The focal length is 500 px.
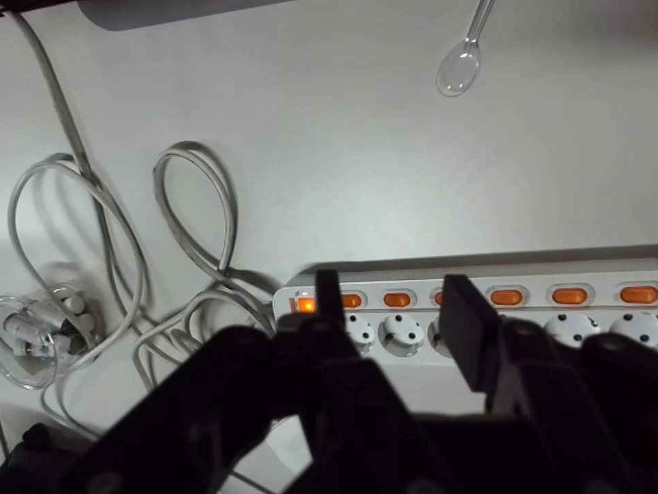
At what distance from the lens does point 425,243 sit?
0.434 meters

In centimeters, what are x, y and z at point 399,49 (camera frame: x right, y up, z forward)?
(5.5, 15.5, 39.9)

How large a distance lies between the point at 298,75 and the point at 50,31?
0.290 m

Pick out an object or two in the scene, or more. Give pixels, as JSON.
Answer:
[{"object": "clear cup", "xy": [32, 335]}]

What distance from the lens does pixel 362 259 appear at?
459mm

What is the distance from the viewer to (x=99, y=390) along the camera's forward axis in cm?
64.7

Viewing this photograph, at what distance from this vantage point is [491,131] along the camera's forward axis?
39.1cm

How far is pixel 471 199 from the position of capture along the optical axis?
411 millimetres

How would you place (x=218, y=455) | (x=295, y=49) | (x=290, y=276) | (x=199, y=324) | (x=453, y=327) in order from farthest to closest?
(x=199, y=324), (x=290, y=276), (x=295, y=49), (x=453, y=327), (x=218, y=455)

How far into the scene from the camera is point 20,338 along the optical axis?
1.875ft

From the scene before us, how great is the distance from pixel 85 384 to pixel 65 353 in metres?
0.092

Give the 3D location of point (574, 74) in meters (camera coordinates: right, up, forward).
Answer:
(0.171, 0.121, 0.363)

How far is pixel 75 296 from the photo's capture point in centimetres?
59.9

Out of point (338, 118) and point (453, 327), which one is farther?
point (338, 118)

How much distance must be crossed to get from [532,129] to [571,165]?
0.039 m

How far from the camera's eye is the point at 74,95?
52.6 cm

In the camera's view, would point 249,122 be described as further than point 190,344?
No

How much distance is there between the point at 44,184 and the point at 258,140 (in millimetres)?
294
